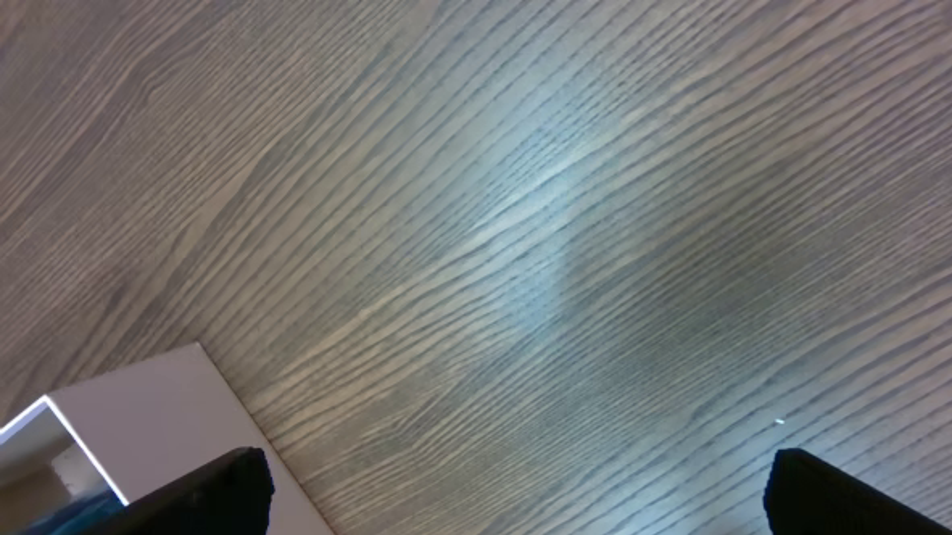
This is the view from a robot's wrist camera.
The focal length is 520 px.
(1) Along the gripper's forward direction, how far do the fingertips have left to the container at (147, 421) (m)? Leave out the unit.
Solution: 0.172
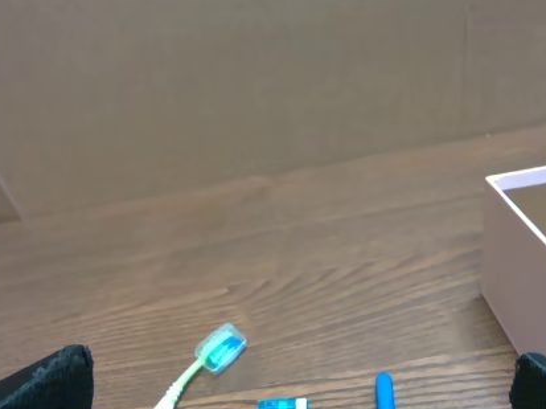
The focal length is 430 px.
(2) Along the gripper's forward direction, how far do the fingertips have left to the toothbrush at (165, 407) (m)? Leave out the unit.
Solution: 0.132
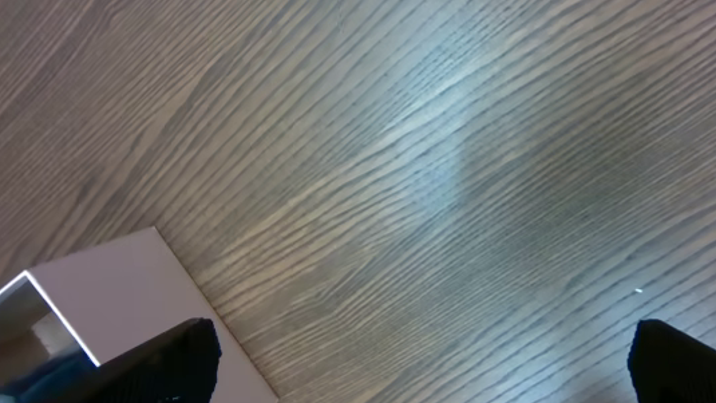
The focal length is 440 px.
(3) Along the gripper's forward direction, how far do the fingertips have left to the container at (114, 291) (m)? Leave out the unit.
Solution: 0.174
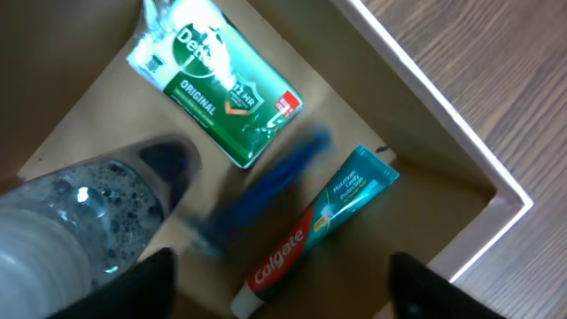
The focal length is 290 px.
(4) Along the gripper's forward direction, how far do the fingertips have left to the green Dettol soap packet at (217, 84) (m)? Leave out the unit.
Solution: 0.087
